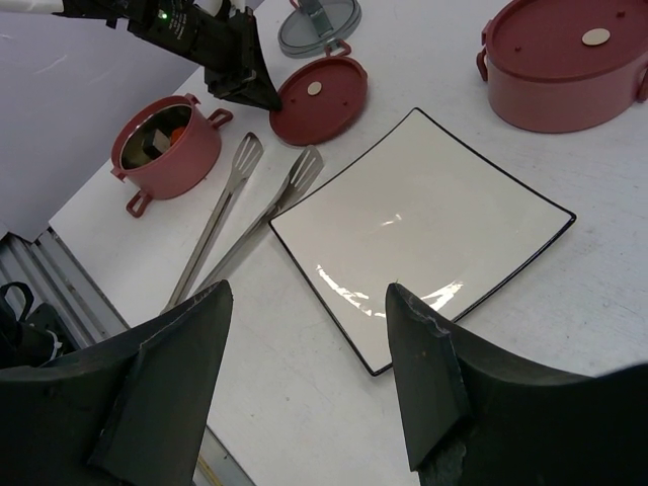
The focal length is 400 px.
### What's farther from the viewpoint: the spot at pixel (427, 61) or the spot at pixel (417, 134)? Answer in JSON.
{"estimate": "spot at pixel (427, 61)"}

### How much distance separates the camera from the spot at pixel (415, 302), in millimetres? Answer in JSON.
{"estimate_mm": 121}

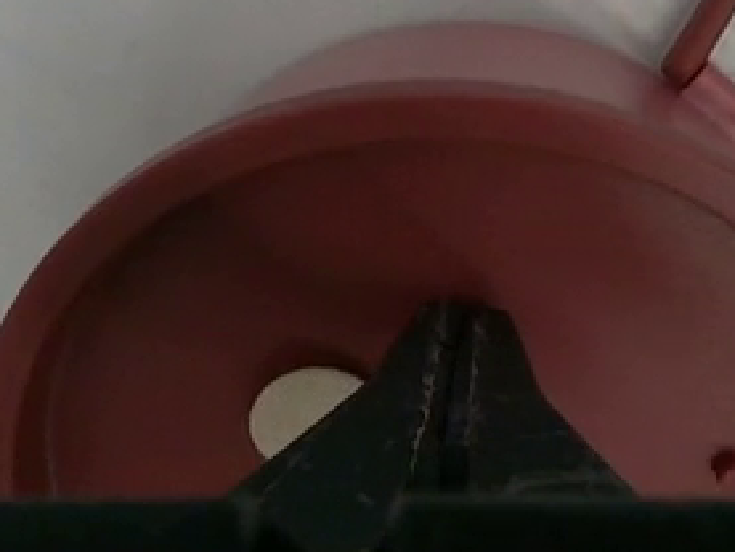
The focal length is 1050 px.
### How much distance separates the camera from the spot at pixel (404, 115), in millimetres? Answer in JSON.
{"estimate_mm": 127}

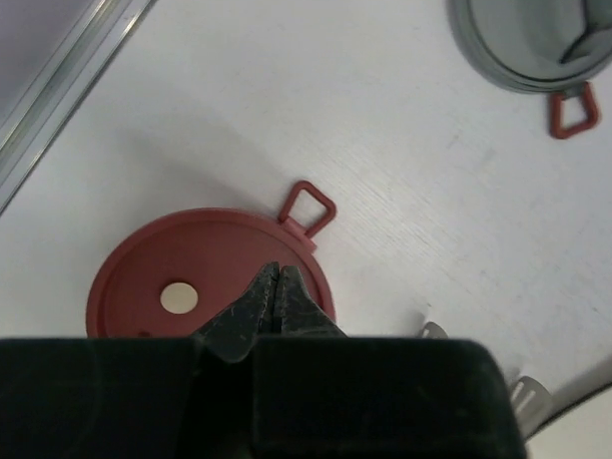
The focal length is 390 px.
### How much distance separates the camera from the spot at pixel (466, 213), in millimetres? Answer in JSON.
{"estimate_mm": 318}

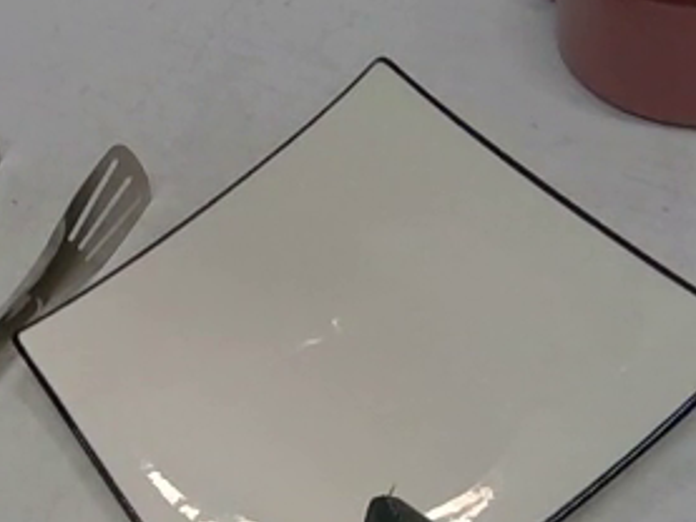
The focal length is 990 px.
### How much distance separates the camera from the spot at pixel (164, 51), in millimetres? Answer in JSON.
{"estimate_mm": 558}

